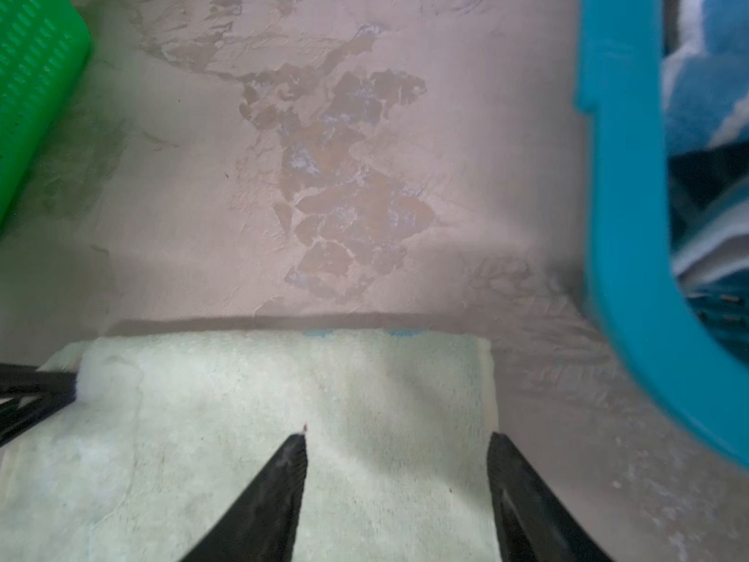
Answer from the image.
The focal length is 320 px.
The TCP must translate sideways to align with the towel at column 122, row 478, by 14.3 cm to the left.
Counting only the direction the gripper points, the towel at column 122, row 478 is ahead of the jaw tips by 4.3 cm.
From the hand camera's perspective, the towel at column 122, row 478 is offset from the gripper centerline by 7.6 cm down.
